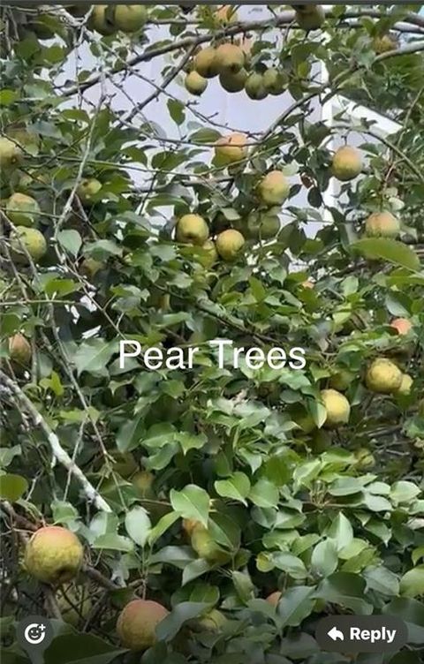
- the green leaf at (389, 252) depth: 1.63 m.
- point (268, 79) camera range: 2.23 m.
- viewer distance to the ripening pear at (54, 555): 1.66 m.
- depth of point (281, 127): 2.24 m.
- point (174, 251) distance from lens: 2.05 m.
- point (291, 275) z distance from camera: 2.11 m.
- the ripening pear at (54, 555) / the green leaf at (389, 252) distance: 0.55 m.
